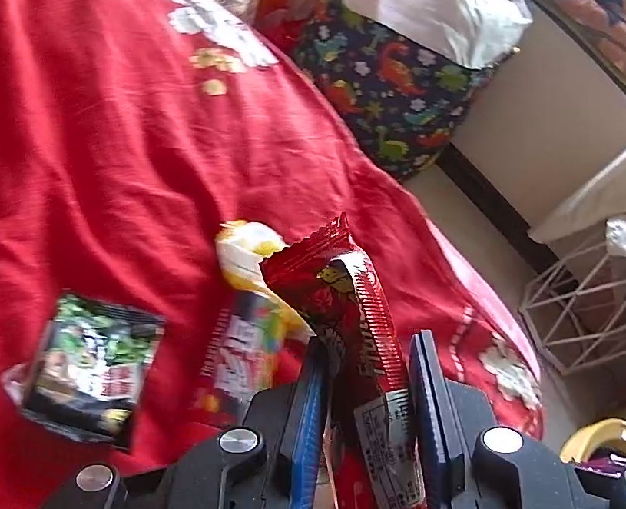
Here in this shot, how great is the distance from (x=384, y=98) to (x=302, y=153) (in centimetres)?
85.4

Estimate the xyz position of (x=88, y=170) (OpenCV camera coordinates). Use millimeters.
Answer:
(-127, -46, 242)

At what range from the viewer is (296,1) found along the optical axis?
145.9 cm

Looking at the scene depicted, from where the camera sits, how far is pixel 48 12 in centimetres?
30.3

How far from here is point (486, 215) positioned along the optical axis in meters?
1.533

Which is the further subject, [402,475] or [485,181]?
[485,181]

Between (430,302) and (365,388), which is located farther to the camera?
(430,302)

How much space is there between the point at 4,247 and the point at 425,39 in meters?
1.004

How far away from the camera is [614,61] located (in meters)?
1.098

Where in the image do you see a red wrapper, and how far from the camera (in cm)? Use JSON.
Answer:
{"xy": [365, 367], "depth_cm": 10.5}

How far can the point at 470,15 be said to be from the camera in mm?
935

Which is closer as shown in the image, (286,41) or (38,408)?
(38,408)

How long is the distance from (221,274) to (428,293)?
15.1 cm

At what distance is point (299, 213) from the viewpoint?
0.308m

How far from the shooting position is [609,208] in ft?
3.717

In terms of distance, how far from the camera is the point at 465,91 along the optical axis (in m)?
1.087

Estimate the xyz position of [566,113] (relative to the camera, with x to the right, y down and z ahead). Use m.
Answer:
(0.761, -0.429, 1.242)

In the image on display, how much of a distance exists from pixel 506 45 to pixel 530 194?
0.552m
